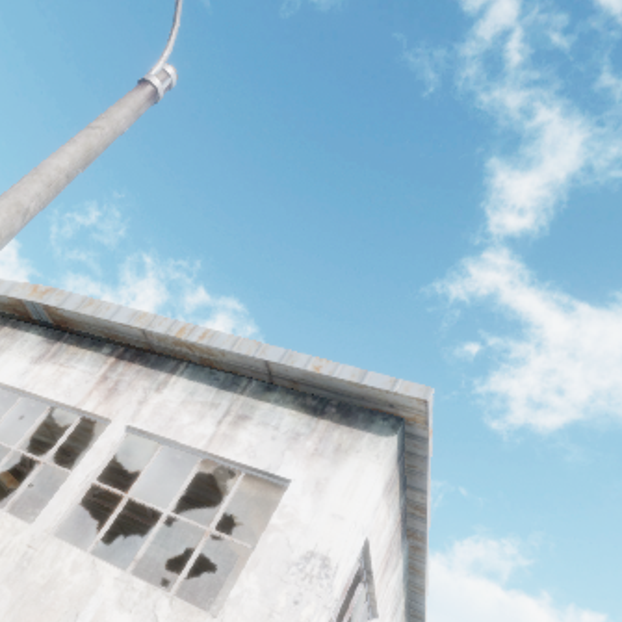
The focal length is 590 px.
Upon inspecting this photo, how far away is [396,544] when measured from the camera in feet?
41.0

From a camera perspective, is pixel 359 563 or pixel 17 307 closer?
pixel 359 563

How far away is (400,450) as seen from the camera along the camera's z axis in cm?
1091

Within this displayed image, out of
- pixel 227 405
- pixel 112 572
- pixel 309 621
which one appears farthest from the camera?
pixel 227 405

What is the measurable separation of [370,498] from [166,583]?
22.5 m

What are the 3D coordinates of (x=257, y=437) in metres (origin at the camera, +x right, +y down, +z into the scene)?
(-1.00, 2.35, 10.71)

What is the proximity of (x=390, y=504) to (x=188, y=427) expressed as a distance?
4.10m

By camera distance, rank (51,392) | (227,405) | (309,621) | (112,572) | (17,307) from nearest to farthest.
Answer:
(309,621) → (112,572) → (227,405) → (51,392) → (17,307)

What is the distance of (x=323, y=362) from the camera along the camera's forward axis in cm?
1105

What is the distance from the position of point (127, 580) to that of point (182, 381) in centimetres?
438

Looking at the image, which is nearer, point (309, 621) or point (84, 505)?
point (309, 621)

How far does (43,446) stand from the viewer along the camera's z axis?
2069 cm

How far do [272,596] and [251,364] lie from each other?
4.61 metres

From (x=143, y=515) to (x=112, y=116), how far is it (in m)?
19.1

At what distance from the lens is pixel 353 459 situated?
398 inches

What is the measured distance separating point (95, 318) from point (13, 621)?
6810 mm

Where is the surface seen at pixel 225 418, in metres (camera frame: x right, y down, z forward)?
(-1.65, 2.10, 11.14)

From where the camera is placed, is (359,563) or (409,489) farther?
(409,489)

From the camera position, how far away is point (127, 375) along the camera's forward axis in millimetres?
12424

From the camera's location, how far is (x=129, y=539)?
81.7 feet

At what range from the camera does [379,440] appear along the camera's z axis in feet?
33.9

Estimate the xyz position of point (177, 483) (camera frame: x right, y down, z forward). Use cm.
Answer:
(-422, 550, 1785)

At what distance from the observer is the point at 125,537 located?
2500cm
